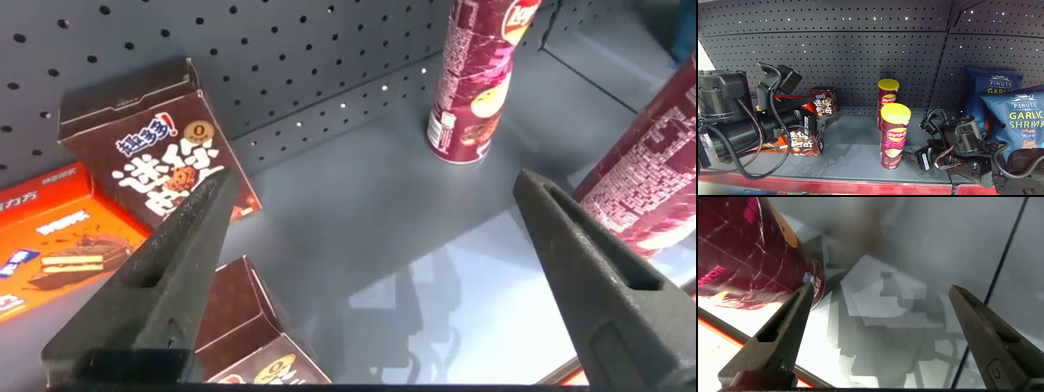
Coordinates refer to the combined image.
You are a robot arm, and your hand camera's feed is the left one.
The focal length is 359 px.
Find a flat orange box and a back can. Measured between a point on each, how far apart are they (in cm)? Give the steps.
Flat orange box: at (55, 240), depth ~ 26.9 cm
Back can: at (473, 87), depth ~ 28.2 cm
Offset across the image ~ 34.2 cm
Depth offset = 28.2 - 26.9 = 1.3 cm
Distance = sqrt(offset across the image**2 + depth offset**2) = sqrt(34.2**2 + 1.3**2) = 34.2 cm
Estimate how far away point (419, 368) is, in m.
0.263
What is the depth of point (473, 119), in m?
0.311
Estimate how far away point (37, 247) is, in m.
0.267
